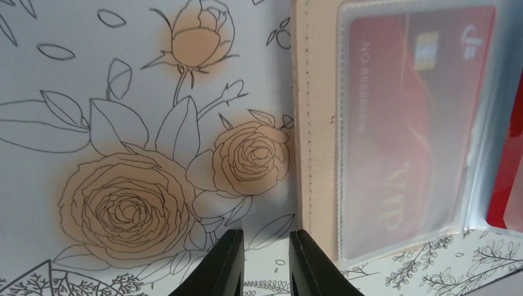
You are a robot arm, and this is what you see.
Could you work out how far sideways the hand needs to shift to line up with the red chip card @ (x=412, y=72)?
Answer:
Should be 47 mm to the right.
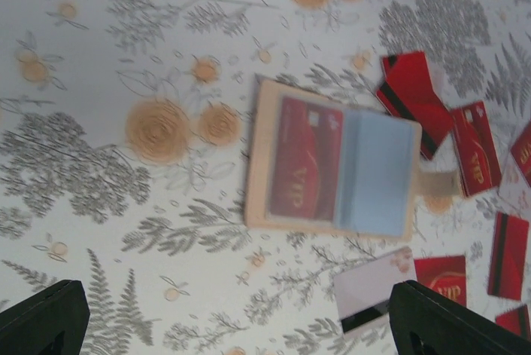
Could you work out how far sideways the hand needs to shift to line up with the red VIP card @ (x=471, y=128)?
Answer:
Should be 231 mm to the right.
